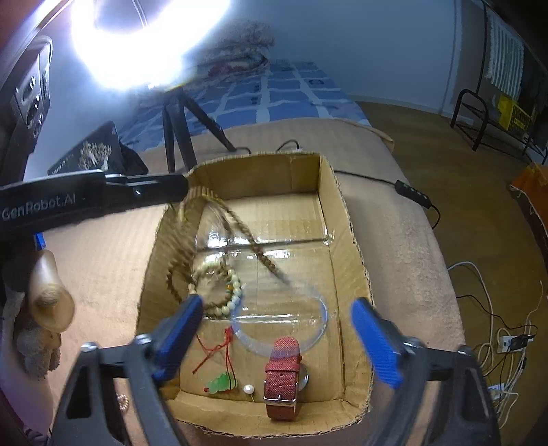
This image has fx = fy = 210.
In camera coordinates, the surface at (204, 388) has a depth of 0.148 meters.
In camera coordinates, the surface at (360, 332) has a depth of 0.094 meters.
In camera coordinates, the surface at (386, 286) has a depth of 0.197 meters.
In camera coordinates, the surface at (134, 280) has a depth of 0.233 meters.
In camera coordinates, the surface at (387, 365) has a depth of 0.065 meters.
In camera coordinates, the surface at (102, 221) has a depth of 0.315 meters.
